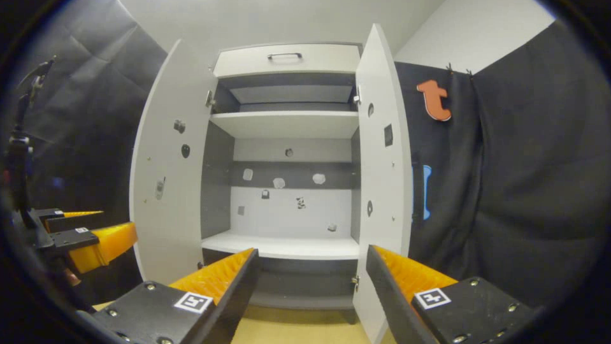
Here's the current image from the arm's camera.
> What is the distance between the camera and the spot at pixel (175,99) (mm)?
422 millimeters
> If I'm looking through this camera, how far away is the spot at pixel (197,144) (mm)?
561 millimeters
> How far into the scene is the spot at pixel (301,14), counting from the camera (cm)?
146.6 centimeters
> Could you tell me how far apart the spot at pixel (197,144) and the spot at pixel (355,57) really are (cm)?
61.4 centimeters
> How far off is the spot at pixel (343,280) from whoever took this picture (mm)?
771 millimeters
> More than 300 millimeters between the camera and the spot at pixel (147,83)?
yes
